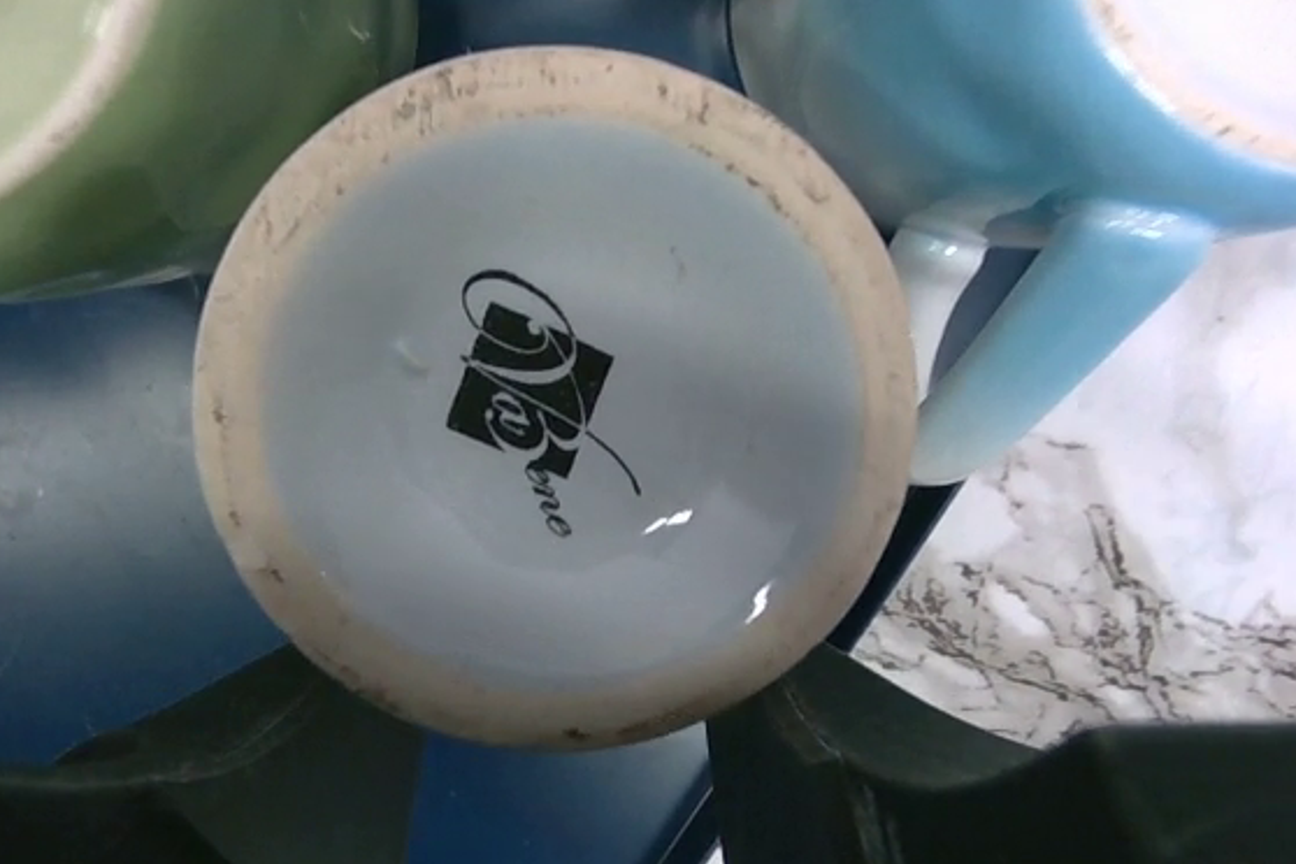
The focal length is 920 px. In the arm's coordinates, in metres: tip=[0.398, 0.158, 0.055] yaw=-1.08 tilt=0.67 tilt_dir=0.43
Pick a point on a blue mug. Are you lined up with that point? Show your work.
Blue mug: at (1076, 77)
Where the gripper would land, going straight down: (563, 576)
Offset right in the picture ≈ 0.049 m
Offset up in the picture ≈ 0.067 m
Picture right, in the arm's axes = (cos(yaw), sin(yaw)) = (cos(-1.08), sin(-1.08)) = (0.471, -0.882)
Picture up, in the arm's axes = (-sin(yaw), cos(yaw)) = (0.882, 0.471)
Move = offset right × picture right + offset up × picture up = 0.049 × (0.471, -0.882) + 0.067 × (0.882, 0.471) = (0.082, -0.012) m
Target = tip + move = (0.398, 0.158) + (0.082, -0.012) = (0.480, 0.146) m
Length of the move = √(0.082² + (-0.012)²) = 0.083 m
Lined up (within 0.02 m)? 0.083 ≥ 0.02, so no
